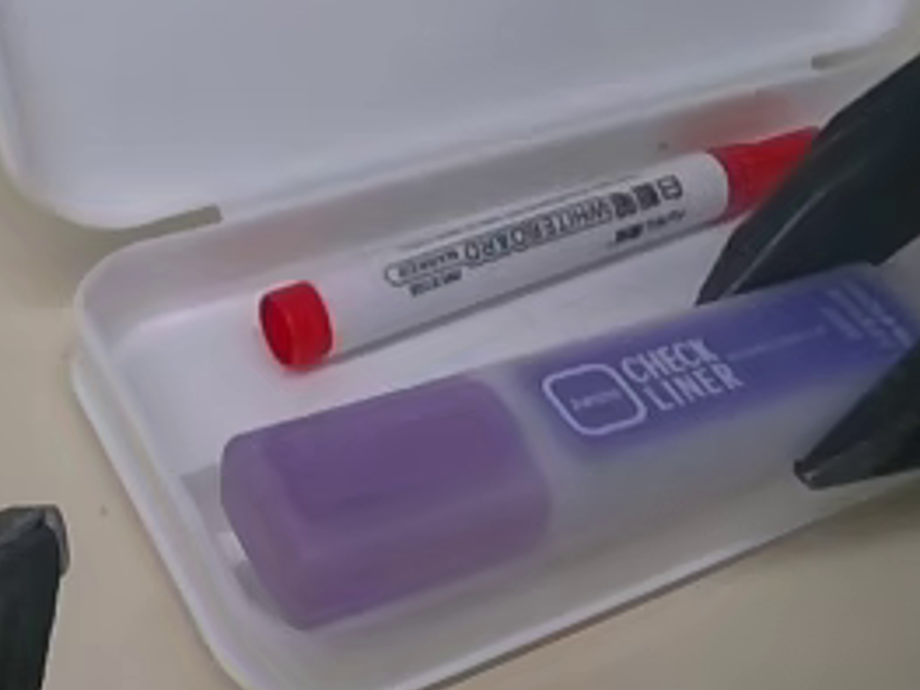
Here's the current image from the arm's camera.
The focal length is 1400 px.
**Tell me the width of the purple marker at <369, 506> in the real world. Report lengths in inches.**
About 1.1 inches

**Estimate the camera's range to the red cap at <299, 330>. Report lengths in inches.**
About 9.0 inches

